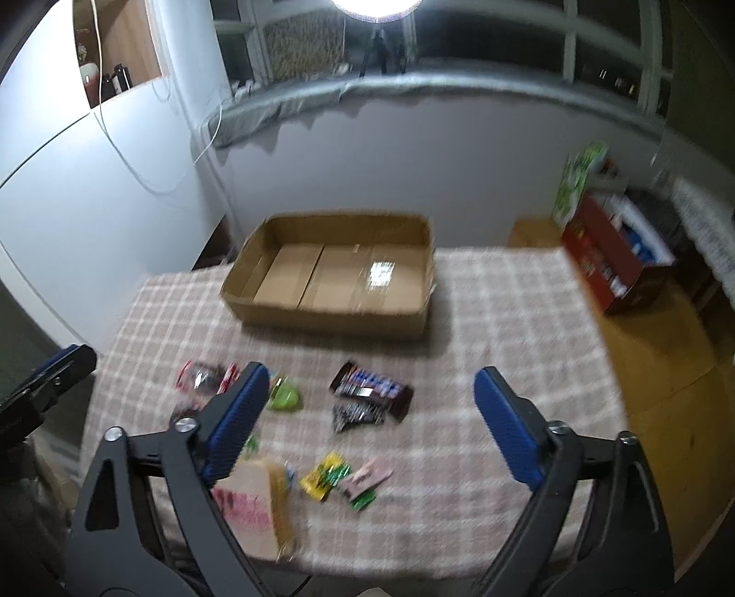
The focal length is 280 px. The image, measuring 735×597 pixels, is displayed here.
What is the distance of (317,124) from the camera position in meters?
0.639

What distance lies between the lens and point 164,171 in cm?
53.3

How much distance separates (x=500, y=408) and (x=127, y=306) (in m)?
0.646

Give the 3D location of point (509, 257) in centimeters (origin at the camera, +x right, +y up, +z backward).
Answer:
(21.4, 4.9, -39.1)

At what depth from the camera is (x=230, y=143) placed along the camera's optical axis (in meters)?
0.661

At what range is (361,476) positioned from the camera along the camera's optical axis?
224 millimetres

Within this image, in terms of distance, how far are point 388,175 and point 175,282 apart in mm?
605

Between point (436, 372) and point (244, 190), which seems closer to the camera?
point (436, 372)

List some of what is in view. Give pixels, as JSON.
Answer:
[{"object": "red crate", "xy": [616, 271]}]

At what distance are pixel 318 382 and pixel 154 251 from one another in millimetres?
542

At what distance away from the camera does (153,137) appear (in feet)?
1.539

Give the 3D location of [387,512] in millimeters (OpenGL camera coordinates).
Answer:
(18, -206, -203)

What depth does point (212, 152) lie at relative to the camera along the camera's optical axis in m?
0.677

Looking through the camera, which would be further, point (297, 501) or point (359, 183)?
point (359, 183)

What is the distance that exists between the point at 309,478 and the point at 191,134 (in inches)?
34.53

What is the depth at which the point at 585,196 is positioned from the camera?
1.969 feet

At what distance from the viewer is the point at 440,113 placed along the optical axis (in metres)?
0.604
